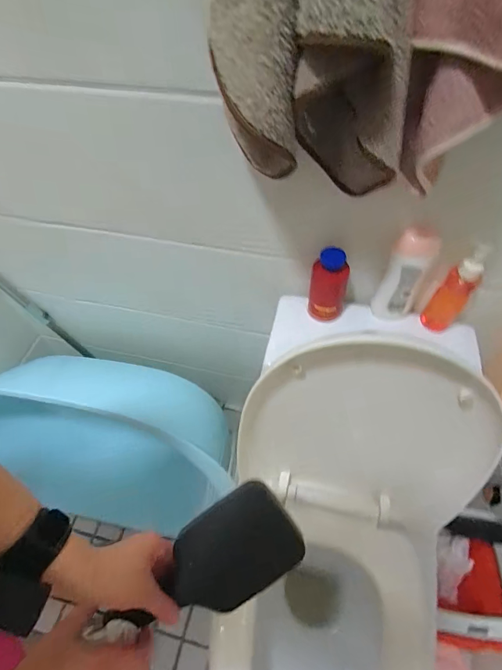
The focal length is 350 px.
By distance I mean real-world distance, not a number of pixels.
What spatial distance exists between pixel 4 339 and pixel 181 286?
0.788 meters

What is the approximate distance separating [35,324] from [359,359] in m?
1.132

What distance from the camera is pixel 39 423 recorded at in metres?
1.014

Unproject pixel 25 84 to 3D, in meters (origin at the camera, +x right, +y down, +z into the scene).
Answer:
(-0.299, -0.333, 0.471)

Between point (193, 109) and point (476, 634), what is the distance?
996mm

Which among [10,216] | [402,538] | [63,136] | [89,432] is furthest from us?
[89,432]

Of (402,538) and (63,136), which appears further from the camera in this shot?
(402,538)

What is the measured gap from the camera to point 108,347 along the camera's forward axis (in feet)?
3.534

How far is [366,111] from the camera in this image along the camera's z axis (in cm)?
30.0

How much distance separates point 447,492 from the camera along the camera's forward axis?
1.860ft

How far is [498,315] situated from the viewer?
586mm

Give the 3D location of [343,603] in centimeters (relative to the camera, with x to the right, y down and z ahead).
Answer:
(19.9, 58.0, 76.6)

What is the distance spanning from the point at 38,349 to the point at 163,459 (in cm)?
58.5

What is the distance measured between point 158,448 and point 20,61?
0.920 meters

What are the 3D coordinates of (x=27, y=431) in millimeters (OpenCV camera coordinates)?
(-627, 269, 993)

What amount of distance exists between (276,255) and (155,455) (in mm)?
741

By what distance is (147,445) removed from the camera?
3.470 ft

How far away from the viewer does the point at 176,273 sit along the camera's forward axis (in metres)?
0.720

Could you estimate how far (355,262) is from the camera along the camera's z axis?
56.8cm

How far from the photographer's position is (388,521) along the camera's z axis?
0.626 m

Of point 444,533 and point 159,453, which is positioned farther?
point 159,453

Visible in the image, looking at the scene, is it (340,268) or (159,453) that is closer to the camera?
(340,268)

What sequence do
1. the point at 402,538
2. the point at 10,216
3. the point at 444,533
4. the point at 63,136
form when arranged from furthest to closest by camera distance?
the point at 444,533 > the point at 10,216 > the point at 402,538 > the point at 63,136
